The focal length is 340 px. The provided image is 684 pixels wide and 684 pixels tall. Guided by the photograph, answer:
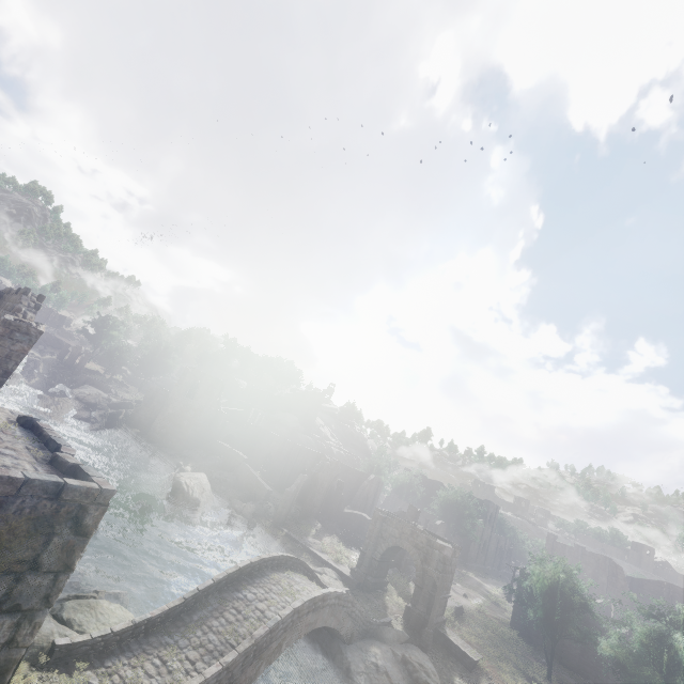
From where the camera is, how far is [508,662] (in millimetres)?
27141

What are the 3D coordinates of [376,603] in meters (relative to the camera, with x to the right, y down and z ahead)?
(2.85, 21.41, 28.02)

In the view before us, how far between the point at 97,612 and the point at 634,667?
103ft

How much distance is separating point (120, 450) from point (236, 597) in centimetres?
3447

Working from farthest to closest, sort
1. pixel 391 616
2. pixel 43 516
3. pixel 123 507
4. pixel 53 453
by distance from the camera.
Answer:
1. pixel 123 507
2. pixel 391 616
3. pixel 53 453
4. pixel 43 516

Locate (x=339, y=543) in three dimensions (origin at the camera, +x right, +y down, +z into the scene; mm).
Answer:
(-281, 21169, 35938)

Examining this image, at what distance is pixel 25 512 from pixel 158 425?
161 ft

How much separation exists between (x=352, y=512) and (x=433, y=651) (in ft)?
67.8

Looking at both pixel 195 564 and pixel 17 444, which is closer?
pixel 17 444

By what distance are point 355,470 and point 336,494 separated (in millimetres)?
12168

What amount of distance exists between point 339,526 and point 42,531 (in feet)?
143

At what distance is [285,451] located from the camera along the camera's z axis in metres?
53.7

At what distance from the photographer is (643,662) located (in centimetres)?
2180

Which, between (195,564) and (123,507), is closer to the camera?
(195,564)

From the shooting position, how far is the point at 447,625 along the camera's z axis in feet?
92.7

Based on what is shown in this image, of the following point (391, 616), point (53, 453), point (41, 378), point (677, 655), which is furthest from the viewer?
point (41, 378)

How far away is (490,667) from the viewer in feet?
82.0

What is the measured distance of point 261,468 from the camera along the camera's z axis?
5462 cm

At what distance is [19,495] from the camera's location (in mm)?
5746

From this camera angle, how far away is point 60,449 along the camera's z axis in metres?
8.20

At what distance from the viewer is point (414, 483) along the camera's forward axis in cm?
7412

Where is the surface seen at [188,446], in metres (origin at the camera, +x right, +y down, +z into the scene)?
(-21.86, 14.85, 48.75)

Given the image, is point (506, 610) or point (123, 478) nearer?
point (123, 478)
